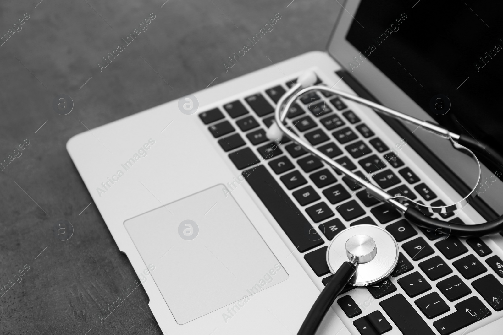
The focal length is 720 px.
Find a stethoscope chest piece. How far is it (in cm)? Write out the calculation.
Location: (364, 253)
Edge pixels: (328, 248), (398, 258)
Size in the image = sqrt((398 - 328)**2 + (258 - 248)**2) = 71 px
Actual size ~ 5.0 cm
Distance = focal length * actual size / size in the image = 720 * 5.0 / 71 = 50.7 cm
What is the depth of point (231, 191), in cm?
56.2
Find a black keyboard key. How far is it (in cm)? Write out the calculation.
Location: (283, 209)
Edge pixels: (252, 170), (312, 247)
Size in the image = sqrt((312 - 252)**2 + (247 - 170)**2) = 98 px
Actual size ~ 7.5 cm
Distance = focal length * actual size / size in the image = 720 * 7.5 / 98 = 55.1 cm
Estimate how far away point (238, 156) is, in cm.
58.1
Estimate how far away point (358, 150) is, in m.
0.583
